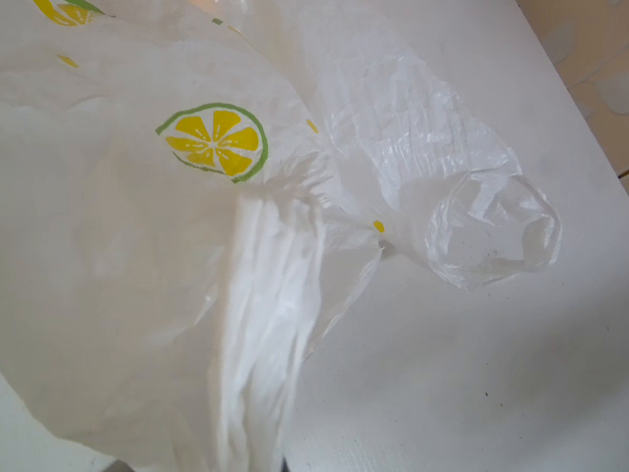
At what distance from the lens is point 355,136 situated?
0.941ft

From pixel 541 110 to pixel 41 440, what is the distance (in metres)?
0.679

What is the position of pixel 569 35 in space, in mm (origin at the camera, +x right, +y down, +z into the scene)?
(389, -293, 650)

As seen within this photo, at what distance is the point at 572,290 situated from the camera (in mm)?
485

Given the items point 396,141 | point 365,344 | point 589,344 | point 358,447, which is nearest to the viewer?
point 396,141

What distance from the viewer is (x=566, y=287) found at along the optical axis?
0.483m

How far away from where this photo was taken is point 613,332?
1.608ft

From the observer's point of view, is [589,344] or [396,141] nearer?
[396,141]

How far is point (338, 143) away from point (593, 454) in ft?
1.337

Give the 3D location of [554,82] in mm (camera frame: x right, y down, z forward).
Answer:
(344, -211, 605)

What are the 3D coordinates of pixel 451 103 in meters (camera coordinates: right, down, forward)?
(0.095, -0.089, 0.284)

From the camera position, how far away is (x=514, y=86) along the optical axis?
56.4cm

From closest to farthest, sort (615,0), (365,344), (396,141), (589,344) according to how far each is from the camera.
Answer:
1. (396,141)
2. (365,344)
3. (589,344)
4. (615,0)

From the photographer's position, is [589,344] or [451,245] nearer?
[451,245]

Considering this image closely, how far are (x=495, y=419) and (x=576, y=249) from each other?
0.244m

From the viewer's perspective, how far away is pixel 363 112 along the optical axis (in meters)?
0.285

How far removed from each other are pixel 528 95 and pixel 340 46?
0.393 meters

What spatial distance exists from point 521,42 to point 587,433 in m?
0.495

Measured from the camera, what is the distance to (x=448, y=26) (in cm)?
54.7

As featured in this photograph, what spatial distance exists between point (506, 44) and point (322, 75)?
0.425m

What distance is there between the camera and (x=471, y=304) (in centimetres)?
41.8

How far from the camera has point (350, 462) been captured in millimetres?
315

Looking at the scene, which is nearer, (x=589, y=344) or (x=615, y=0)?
(x=589, y=344)
